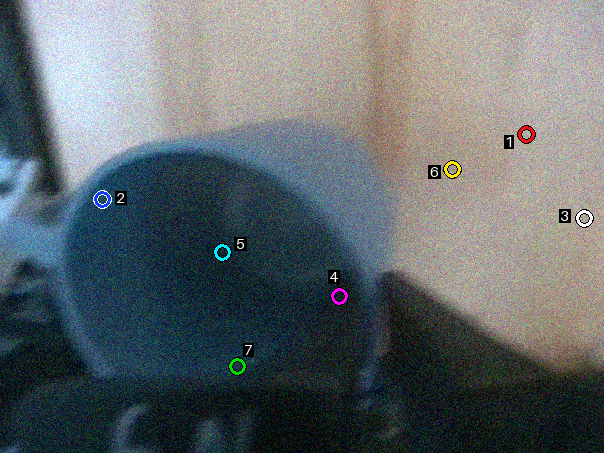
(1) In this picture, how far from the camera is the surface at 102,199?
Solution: 0.113 metres
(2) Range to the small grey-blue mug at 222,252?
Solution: 0.159 metres
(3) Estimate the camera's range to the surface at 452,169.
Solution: 0.183 metres
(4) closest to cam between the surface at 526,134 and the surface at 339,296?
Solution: The surface at 339,296
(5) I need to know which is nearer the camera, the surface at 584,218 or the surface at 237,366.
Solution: The surface at 237,366
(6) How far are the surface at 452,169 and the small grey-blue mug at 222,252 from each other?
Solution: 0.108 metres
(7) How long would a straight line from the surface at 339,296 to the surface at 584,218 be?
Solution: 0.151 metres
